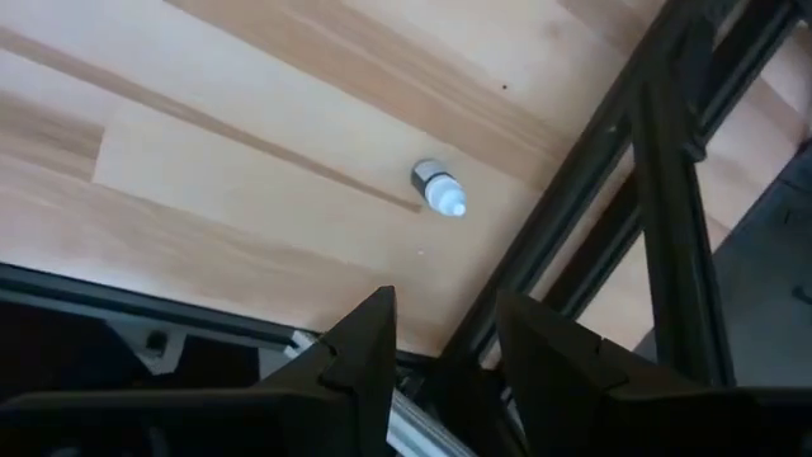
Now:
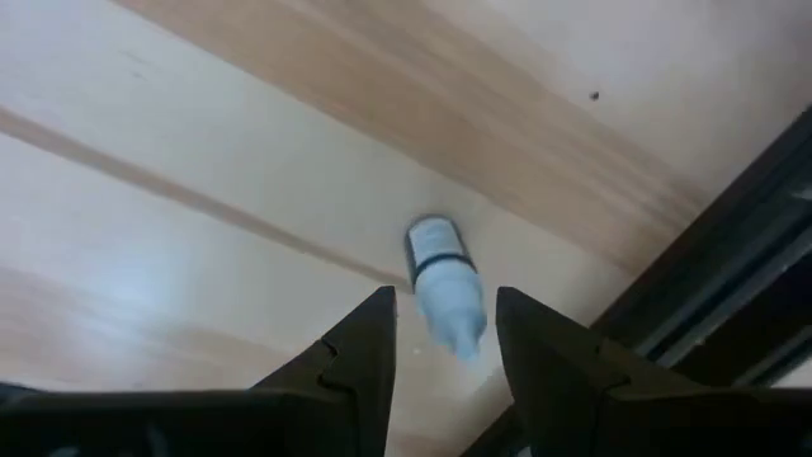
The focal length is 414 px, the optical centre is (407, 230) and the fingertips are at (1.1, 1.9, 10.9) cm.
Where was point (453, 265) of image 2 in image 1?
[446, 175]
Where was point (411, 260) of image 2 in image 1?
[421, 181]
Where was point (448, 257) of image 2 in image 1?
[441, 173]
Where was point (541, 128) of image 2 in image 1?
[479, 106]
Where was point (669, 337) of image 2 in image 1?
[560, 224]
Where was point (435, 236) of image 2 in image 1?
[431, 168]
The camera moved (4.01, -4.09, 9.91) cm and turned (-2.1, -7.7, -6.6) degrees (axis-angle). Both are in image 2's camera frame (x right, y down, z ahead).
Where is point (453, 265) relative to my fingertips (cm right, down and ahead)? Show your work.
In image 1: (446, 175)
Lens distortion: small
With the camera's turn undone = (446, 175) rotated by (2.1, 7.7, 6.6) degrees = (511, 166)
Shift in y = 166 − 265 = -99 px
Pixels from centre = 166 − 230 = -64 px
Depth = (focal length × move down − pixels from centre × move ahead) / shift = (414 × (-4.09) − (-64) × 9.91) / (-99) = (-1693.26 − (-634.24)) / (-99) = -1059.02 / (-99) = 10.7 cm
Right of the camera = (x − centre x) × depth / focal length = (453 − 407) × 10.7 / 414 = 1.2 cm
Down from the camera = (y − centre y) × depth / focal length = (265 − 230) × 10.7 / 414 = 0.9 cm
Offset = (right, down, depth) − fingertips = (1.2, 0.9, 10.7) − (1.1, 1.9, 10.9) = (0.1, -1.0, -0.2) cm
Between the fingers? yes
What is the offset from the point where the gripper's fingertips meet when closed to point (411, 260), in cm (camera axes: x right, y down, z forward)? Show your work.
In image 1: (421, 181)
Lens distortion: small
With the camera's turn undone = (421, 181) rotated by (2.1, 7.7, 6.6) degrees = (484, 170)
Shift in y = 170 − 260 = -90 px
Pixels from centre = 170 − 230 = -60 px
Depth = (focal length × move down − pixels from centre × move ahead) / shift = (414 × (-4.09) − (-60) × 9.91) / (-90) = (-1693.26 − (-594.6)) / (-90) = -1098.66 / (-90) = 12.2 cm
Right of the camera = (x − centre x) × depth / focal length = (411 − 407) × 12.2 / 414 = 0.1 cm
Down from the camera = (y − centre y) × depth / focal length = (260 − 230) × 12.2 / 414 = 0.9 cm
Offset = (right, down, depth) − fingertips = (0.1, 0.9, 12.2) − (1.1, 1.9, 10.9) = (-1.0, -1.0, 1.3) cm
Between the fingers? no
